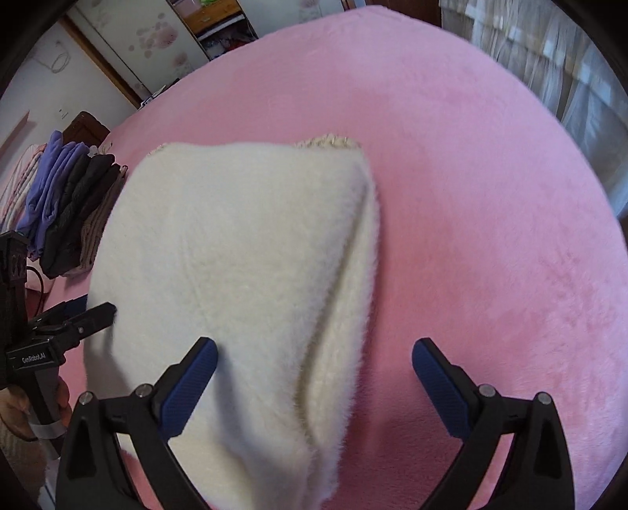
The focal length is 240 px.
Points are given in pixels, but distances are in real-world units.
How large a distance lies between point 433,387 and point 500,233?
0.122 m

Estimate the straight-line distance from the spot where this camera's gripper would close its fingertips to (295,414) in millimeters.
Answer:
44

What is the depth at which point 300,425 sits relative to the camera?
0.101 m

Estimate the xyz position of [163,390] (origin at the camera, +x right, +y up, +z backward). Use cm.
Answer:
(-5.5, -4.4, -6.6)

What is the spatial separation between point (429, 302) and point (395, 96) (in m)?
0.243

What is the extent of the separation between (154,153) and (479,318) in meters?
0.359

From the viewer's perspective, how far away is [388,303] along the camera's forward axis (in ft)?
0.480

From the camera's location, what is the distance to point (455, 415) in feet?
0.208

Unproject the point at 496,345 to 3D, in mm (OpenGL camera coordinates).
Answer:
(113, -46, -112)

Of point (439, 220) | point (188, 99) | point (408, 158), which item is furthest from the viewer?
point (188, 99)

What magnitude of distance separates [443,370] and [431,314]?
59mm

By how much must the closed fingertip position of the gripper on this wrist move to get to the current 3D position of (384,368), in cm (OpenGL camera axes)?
(4.1, -2.3, -0.4)

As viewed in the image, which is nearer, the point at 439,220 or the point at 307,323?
the point at 307,323

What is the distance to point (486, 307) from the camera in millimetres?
122

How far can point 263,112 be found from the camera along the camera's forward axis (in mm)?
294

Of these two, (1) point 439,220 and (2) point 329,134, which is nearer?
(1) point 439,220

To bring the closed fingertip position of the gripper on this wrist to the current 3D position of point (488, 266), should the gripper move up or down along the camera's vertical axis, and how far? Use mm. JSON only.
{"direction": "up", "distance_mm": 39}

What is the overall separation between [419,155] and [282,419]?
0.218m

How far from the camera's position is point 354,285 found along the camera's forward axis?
13.0 centimetres

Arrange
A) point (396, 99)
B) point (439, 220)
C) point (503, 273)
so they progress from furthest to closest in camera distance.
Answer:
point (396, 99)
point (439, 220)
point (503, 273)

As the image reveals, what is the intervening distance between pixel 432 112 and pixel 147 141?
73.7 centimetres

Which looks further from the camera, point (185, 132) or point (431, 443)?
point (185, 132)

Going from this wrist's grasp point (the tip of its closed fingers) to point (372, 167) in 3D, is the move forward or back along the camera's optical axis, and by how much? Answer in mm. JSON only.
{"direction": "forward", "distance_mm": 60}

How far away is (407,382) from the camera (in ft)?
0.410

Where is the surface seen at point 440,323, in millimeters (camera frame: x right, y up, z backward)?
(77, -32, -131)

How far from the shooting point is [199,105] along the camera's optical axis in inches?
17.63

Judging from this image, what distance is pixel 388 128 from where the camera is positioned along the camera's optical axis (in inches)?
7.95
